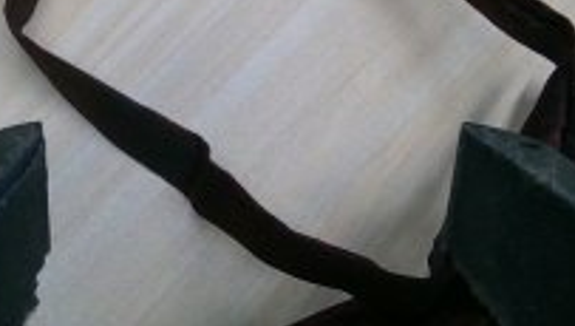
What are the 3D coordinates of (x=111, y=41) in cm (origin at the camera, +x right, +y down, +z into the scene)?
(-4.9, -3.4, 16.4)

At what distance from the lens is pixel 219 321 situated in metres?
0.138

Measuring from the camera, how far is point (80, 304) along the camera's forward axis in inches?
5.34

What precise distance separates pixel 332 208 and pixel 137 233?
0.047m

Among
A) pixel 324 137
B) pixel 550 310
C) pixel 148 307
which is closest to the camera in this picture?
pixel 550 310

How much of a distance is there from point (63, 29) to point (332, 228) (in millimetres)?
91

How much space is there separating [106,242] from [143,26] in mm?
62

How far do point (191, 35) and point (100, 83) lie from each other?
30mm

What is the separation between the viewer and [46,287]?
136 mm

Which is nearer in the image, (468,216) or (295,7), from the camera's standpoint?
(468,216)

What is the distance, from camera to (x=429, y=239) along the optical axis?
15.2 centimetres

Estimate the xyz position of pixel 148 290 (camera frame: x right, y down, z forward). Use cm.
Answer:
(-3.2, 2.9, 13.9)

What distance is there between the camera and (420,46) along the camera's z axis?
17.5 centimetres

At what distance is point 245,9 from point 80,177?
6.6cm

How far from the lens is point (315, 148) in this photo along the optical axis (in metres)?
0.159

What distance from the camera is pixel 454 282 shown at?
13.8cm

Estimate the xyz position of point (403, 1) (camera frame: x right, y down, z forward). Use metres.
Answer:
(0.033, -0.047, 0.180)

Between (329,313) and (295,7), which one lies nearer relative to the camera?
(329,313)

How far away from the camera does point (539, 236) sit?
8.2cm

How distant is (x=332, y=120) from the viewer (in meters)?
0.162

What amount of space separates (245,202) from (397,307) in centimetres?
4.0

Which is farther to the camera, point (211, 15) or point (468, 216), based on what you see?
point (211, 15)

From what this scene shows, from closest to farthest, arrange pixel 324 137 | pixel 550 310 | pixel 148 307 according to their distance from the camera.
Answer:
pixel 550 310 < pixel 148 307 < pixel 324 137
